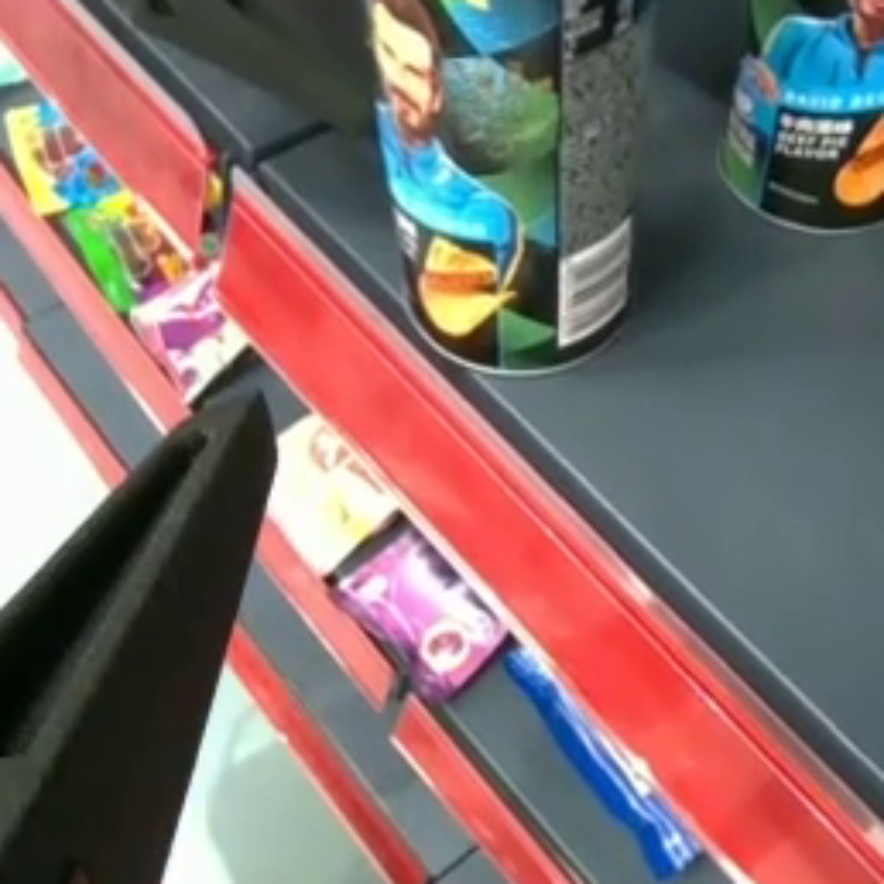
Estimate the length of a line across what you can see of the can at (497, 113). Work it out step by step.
Actual size: about 5.8 cm
Opposite edges: (378, 113), (642, 113)
Size in pixels = 642 - 378 = 264 px
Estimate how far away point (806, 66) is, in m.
0.300
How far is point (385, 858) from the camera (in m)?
1.044
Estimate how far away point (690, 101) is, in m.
0.381
